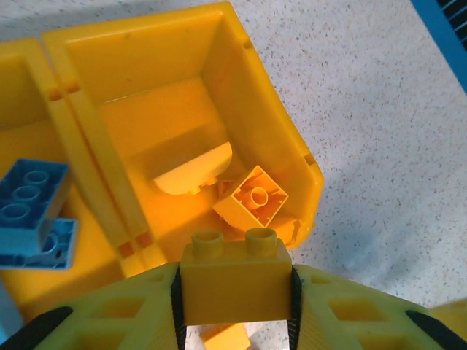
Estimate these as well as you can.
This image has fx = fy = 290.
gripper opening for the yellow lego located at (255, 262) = 32 millimeters
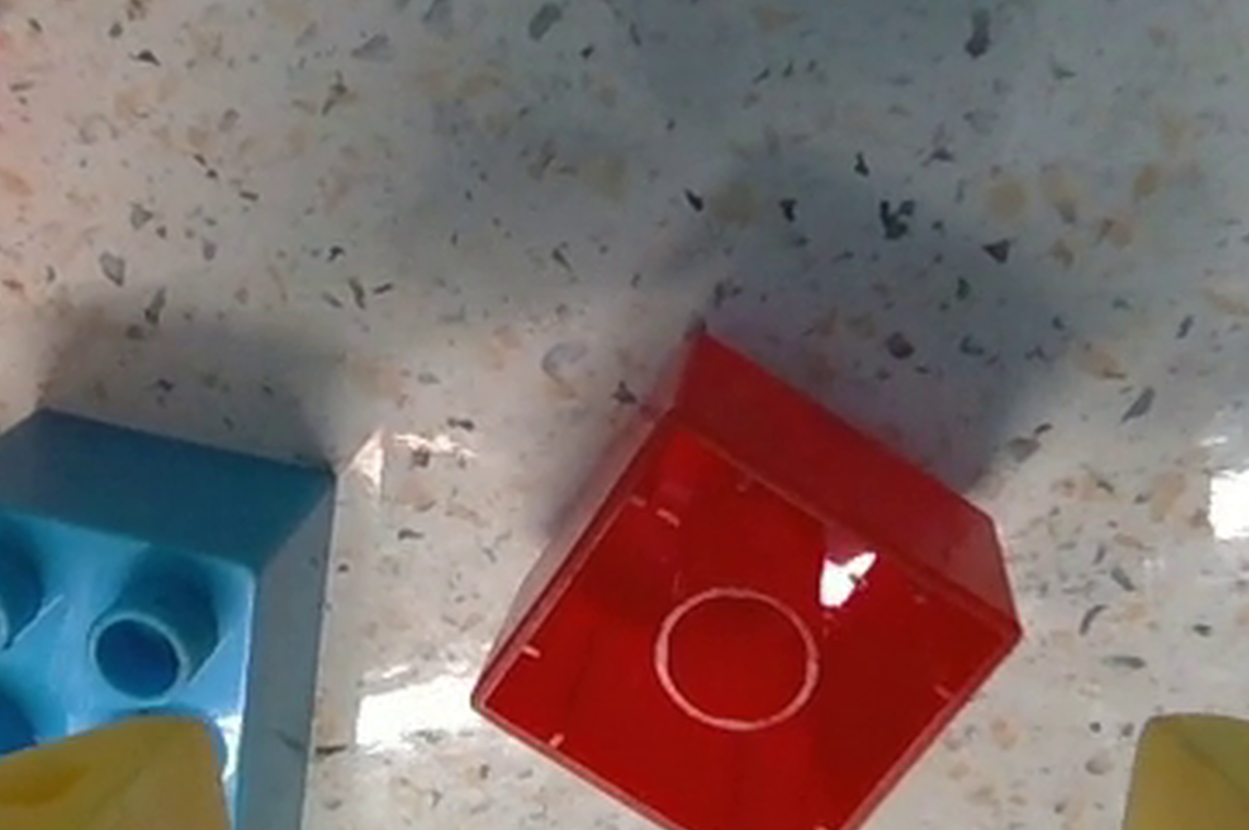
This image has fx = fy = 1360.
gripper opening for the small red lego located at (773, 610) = 32 millimeters
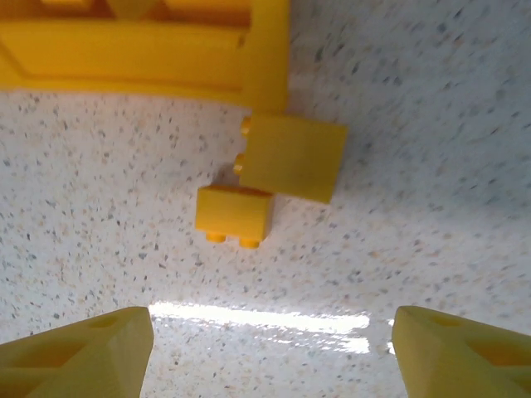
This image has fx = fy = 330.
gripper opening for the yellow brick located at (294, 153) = 38 millimeters
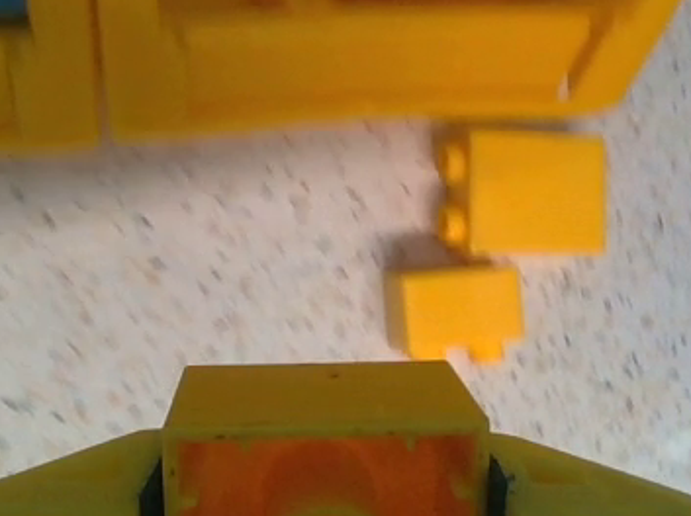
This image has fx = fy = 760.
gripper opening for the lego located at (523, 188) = 42 millimeters
